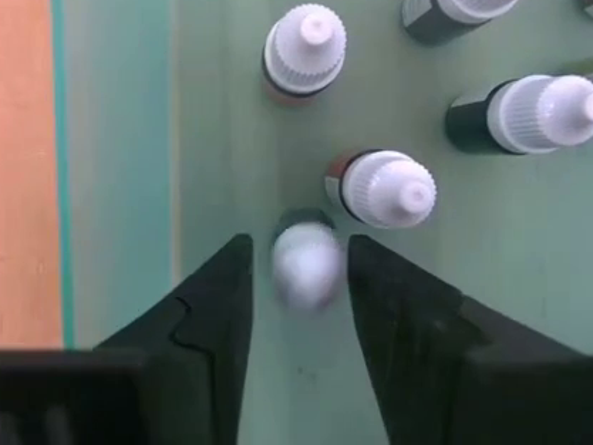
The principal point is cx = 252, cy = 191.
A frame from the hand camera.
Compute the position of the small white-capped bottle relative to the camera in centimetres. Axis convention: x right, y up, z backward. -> (1.2, -1.5, -9.6)
